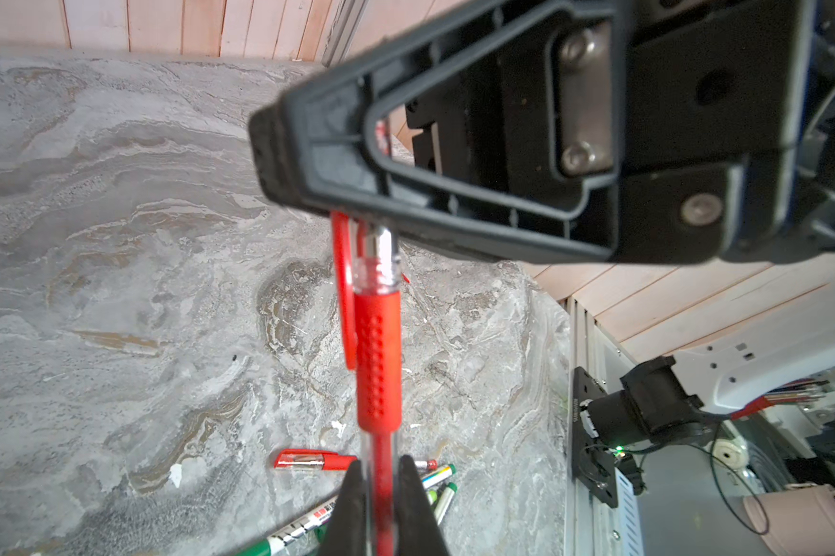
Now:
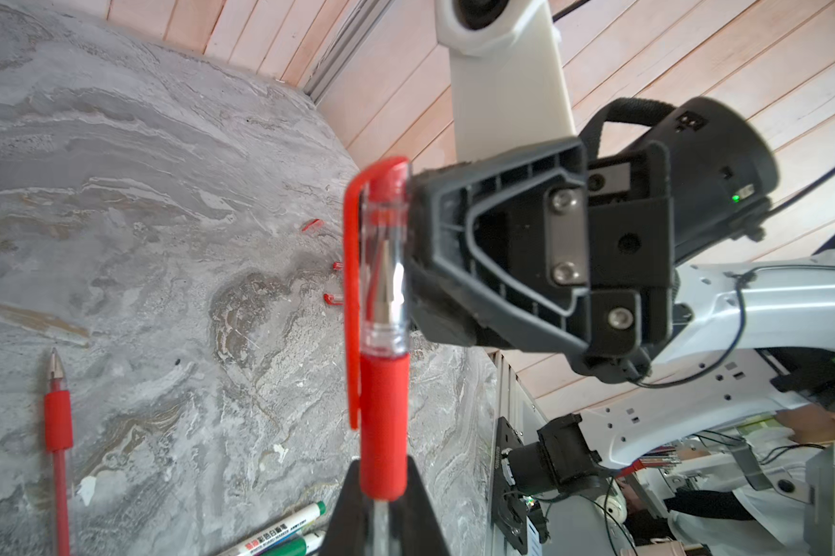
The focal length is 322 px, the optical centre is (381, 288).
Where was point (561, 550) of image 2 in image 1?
[660, 502]
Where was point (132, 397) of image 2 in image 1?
[200, 394]
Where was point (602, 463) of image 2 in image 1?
[704, 408]
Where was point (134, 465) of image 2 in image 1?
[211, 451]
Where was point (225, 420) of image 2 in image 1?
[284, 404]
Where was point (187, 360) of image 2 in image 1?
[242, 355]
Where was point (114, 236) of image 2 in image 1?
[164, 254]
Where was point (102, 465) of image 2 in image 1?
[185, 454]
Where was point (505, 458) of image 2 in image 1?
[584, 411]
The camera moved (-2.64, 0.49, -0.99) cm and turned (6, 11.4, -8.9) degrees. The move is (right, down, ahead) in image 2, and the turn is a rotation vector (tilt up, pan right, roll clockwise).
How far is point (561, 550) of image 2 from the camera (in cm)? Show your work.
Same point in image 1: (660, 502)
Lens distortion: small, but non-square pixels can throw off triangulation
Depth by eye ≈ 50.6 cm
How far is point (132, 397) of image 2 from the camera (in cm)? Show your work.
Same point in image 1: (200, 394)
Lens distortion: small
Corrected for the turn = (200, 394) rotated by (-6, -11.4, 8.9) degrees = (72, 412)
Parallax in x = 72 - 132 = -60 px
Pixels from centre = 72 - 381 = -309 px
Depth = (focal length · move right - pixels from centre · move ahead) / parallax = (322 · (-2.64) - (-309) · (-0.99)) / (-60) = (-850.08 - 305.91) / (-60) = -1155.99 / (-60) = 19.3 cm
